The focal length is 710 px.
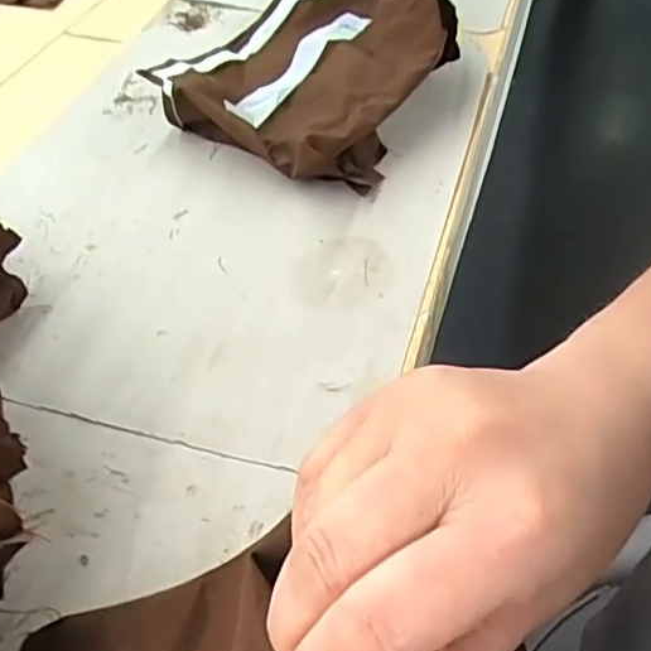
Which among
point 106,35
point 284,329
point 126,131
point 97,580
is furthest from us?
point 106,35

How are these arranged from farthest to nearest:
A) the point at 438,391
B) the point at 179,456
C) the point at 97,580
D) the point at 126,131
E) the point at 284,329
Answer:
the point at 126,131 → the point at 284,329 → the point at 179,456 → the point at 97,580 → the point at 438,391

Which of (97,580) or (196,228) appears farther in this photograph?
(196,228)

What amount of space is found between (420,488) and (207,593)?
0.200 m

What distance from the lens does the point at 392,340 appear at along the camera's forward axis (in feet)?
1.451

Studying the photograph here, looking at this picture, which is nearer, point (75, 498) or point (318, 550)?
point (318, 550)

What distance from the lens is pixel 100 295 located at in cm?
48.0

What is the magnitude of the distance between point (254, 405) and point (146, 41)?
46.8 cm

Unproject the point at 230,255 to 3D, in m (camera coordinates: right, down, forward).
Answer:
(-0.067, -0.049, 0.500)

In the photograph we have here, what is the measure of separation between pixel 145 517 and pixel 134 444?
45 mm

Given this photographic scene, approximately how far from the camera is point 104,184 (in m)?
0.557

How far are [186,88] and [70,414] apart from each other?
11.19 inches

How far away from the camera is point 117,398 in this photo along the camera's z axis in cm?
42.3

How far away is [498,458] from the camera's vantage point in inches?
6.58

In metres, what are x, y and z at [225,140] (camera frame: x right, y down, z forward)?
(-0.082, -0.151, 0.577)

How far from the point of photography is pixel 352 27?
0.652m

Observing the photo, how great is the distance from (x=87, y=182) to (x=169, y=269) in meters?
0.125

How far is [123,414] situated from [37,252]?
6.49 inches

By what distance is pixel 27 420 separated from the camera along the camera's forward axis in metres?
0.416

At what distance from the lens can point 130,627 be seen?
1.037 ft

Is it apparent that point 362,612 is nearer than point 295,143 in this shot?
Yes

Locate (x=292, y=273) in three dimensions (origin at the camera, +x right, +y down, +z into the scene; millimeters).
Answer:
(-23, -36, 486)

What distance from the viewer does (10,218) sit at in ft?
1.760
